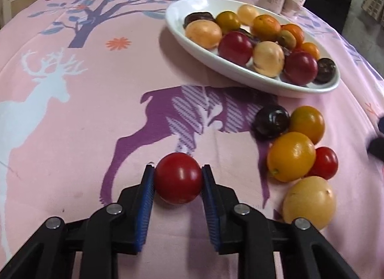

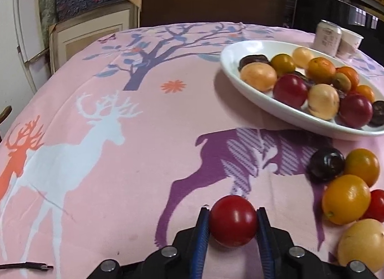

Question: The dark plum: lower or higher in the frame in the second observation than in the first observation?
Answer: lower

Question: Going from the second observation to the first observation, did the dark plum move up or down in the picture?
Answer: up

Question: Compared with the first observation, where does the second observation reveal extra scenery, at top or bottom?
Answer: top

